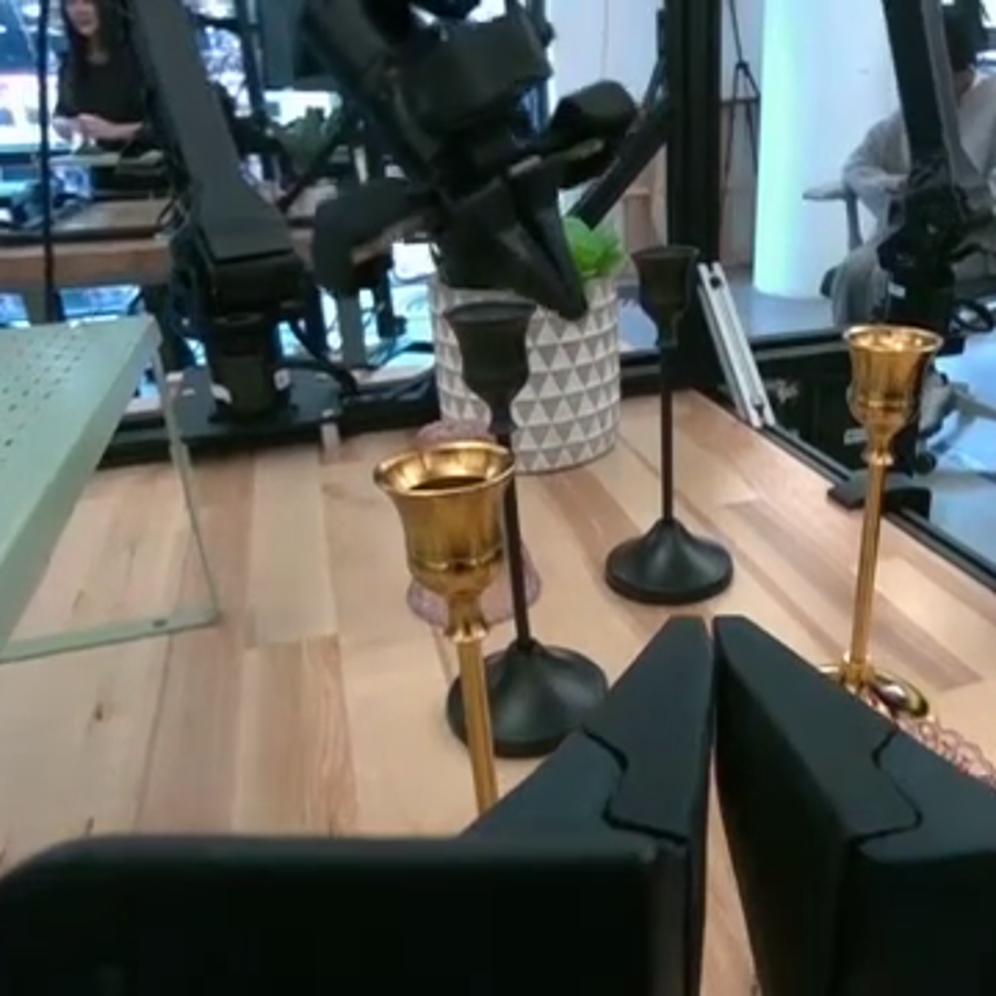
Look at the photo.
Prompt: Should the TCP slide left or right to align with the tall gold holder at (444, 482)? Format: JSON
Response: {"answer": "left"}

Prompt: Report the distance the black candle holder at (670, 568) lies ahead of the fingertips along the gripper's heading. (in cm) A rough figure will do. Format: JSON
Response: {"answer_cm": 33}

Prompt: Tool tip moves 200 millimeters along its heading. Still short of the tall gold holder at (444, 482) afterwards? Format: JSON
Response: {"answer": false}

